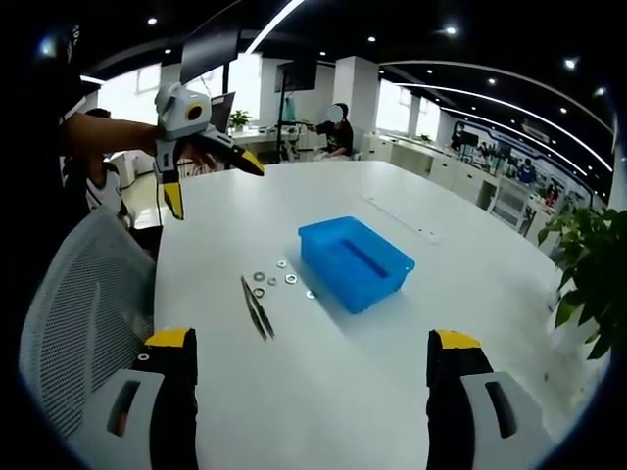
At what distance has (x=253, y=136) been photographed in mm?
2130

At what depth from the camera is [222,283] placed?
0.297 meters

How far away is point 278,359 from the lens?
20.7cm

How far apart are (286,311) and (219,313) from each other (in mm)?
93

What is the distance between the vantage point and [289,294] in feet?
0.966

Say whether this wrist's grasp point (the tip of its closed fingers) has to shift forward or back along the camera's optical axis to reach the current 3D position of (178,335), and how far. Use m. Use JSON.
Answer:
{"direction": "back", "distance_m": 0.045}

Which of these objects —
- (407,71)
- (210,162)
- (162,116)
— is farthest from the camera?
(407,71)

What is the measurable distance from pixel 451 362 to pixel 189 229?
498 mm

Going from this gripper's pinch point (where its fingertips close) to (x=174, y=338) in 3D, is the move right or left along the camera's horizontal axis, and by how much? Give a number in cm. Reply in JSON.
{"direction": "left", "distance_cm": 7.4}

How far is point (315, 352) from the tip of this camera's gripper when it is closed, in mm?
120

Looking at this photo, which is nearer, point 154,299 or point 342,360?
point 342,360

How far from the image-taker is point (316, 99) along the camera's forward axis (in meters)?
3.885

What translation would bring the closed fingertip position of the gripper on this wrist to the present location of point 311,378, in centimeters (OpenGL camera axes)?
(-0.9, -9.1, -6.5)

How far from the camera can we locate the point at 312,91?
375.7 centimetres

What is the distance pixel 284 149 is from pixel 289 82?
96.5cm

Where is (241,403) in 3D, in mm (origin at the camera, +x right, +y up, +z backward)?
(-77, -170, -154)

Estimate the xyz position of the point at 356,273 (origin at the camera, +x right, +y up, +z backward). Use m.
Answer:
(0.068, -0.058, -0.340)

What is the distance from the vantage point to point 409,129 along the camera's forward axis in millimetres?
4815

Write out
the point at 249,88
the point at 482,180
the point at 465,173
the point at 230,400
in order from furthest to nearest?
the point at 249,88 → the point at 465,173 → the point at 482,180 → the point at 230,400

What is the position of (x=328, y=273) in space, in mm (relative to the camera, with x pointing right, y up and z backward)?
(19, -51, -301)

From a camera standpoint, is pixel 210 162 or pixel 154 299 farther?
pixel 210 162

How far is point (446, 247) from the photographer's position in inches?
17.26

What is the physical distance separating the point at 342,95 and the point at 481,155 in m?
3.453

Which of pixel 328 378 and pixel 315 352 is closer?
pixel 328 378

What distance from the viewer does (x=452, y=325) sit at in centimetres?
25.2

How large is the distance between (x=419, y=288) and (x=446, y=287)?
6.2 cm

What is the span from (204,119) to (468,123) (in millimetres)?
7193
